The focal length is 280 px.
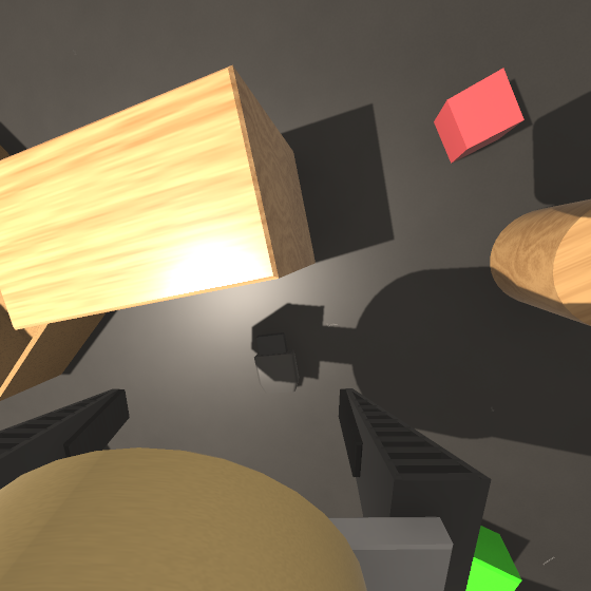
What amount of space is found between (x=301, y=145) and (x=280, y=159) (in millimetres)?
41

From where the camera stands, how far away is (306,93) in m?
0.137

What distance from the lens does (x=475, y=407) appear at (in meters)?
0.145

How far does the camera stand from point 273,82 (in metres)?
0.139

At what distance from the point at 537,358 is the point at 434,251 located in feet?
0.232

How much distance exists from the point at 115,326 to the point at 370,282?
0.542 ft

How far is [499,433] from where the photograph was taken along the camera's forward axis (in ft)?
0.475

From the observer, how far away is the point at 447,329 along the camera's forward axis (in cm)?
14.2

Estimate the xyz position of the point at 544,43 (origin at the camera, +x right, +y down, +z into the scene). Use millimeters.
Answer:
(101, -102, 115)

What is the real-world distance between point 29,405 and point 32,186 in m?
0.211

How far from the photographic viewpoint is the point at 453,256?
135 millimetres

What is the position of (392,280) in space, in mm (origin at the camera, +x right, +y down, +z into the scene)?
(49, -8, 143)

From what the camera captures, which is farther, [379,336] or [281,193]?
[379,336]

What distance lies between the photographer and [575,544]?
0.480ft

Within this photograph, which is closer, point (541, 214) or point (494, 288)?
point (541, 214)

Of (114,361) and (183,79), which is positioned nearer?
(183,79)

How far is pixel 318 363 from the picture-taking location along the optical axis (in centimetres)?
16.0

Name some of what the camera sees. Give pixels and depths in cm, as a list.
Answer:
- cube (478, 116): 10.7 cm
- cylinder (548, 260): 9.2 cm
- block (151, 206): 8.4 cm
